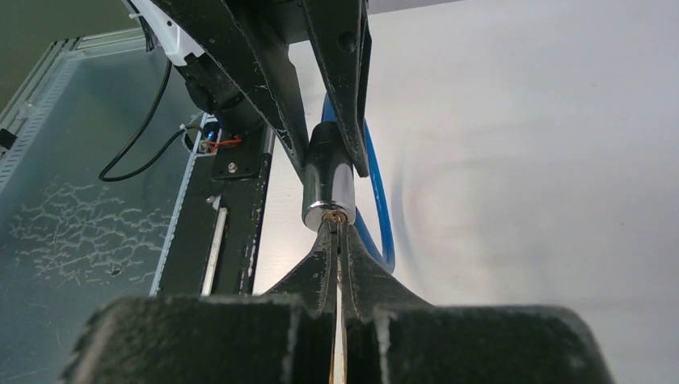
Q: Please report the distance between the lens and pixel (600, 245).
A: It's roughly 14.1 inches from the lens.
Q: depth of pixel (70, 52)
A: I'd estimate 30.4 inches.
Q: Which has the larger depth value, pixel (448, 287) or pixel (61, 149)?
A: Pixel (61, 149) sits farther back.
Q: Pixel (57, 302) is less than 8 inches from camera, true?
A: nope
